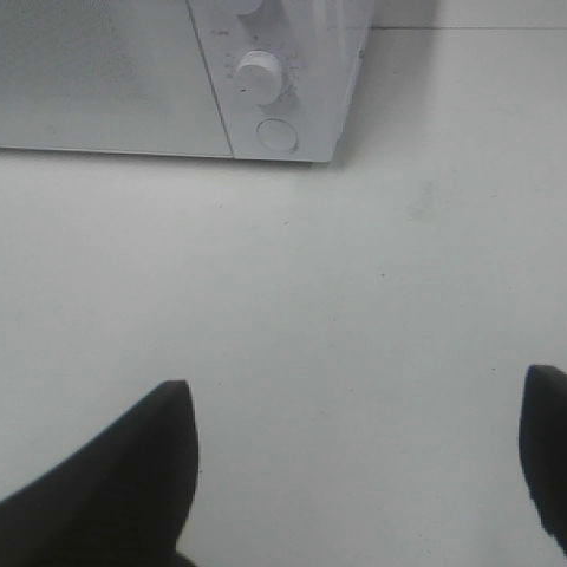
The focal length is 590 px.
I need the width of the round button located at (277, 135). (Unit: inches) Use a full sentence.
The width across the round button located at (277, 135) works out to 1.4 inches.
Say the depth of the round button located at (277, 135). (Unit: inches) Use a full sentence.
From where the picture was taken, the round button located at (277, 135) is about 20.1 inches away.
